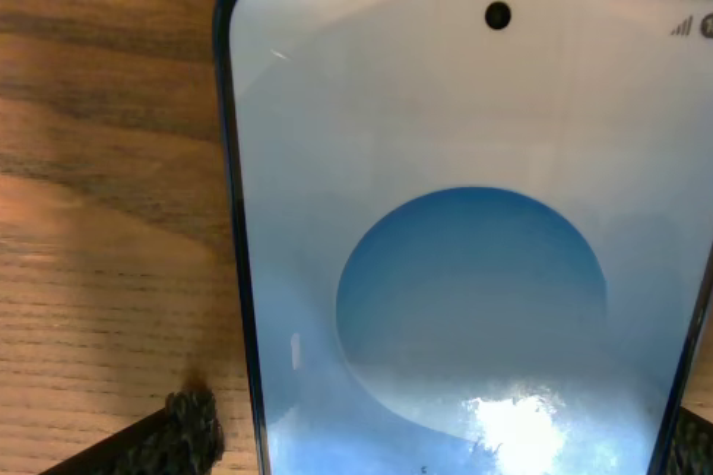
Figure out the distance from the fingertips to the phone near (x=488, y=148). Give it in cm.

5.8 centimetres

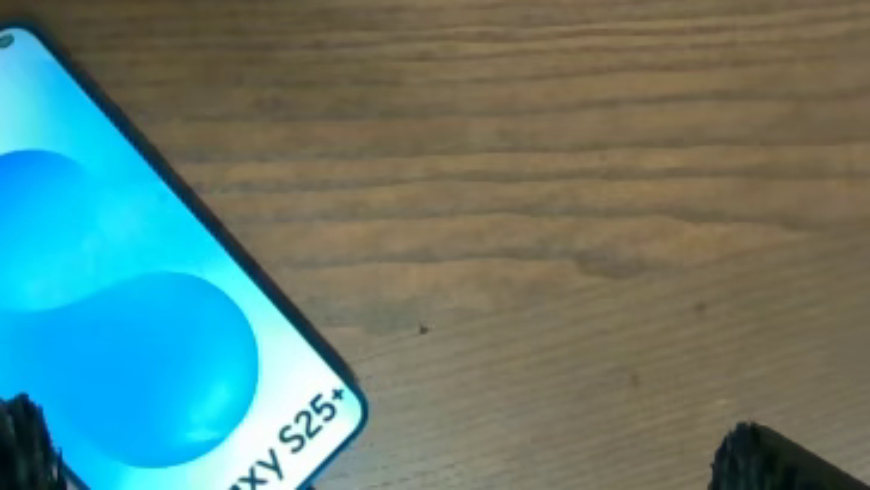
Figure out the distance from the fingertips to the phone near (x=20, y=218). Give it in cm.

15.9 centimetres

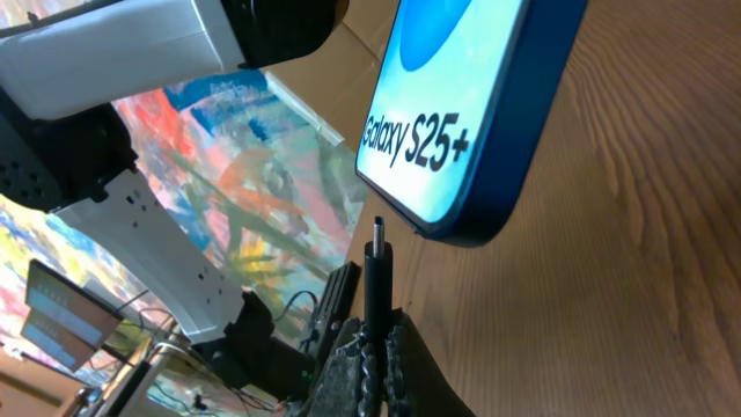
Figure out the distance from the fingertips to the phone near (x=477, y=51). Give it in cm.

7.3 centimetres

